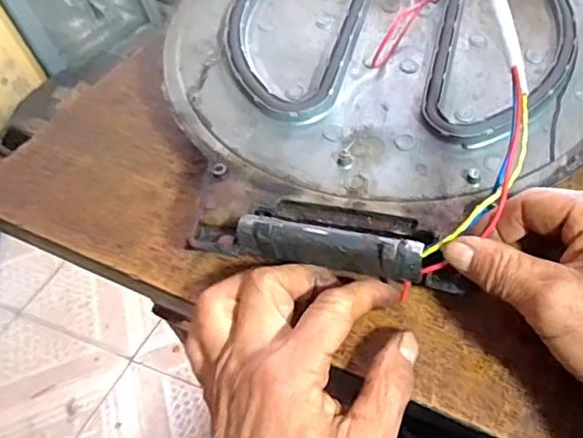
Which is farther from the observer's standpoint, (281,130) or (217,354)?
(281,130)

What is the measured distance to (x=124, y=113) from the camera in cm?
45.2

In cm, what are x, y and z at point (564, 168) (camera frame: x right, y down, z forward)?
(16.2, -3.0, 30.7)

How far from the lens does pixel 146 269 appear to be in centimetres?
35.4

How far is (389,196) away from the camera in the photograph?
1.053 ft

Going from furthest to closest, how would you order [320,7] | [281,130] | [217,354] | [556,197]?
1. [320,7]
2. [281,130]
3. [217,354]
4. [556,197]

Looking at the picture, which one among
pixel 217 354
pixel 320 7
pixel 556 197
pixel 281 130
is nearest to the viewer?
pixel 556 197

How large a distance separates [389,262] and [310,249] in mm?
42

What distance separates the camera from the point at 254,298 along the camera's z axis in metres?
0.291

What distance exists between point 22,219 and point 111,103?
111mm

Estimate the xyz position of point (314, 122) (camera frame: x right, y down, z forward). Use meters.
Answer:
(0.018, -0.061, 0.361)

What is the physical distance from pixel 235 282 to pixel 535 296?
15.3 cm

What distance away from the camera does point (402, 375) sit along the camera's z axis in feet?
0.881

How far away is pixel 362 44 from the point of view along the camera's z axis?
396 mm

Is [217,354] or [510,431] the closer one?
[510,431]

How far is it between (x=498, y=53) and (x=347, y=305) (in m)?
0.226

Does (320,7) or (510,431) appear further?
(320,7)

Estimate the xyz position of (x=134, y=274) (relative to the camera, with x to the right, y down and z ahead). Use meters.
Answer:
(-0.085, 0.031, 0.353)

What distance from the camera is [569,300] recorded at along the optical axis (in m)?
0.218

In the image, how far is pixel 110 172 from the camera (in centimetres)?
41.0

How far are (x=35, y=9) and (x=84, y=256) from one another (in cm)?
185.4

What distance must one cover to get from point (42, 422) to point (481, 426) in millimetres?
1128

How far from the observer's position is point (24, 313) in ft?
4.521
